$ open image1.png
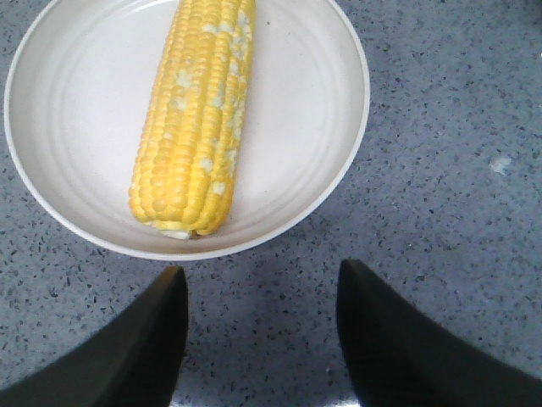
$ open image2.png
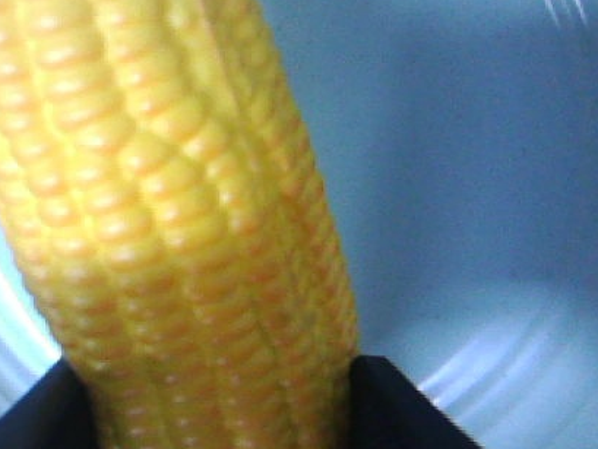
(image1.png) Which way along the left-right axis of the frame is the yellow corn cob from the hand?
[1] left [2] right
1
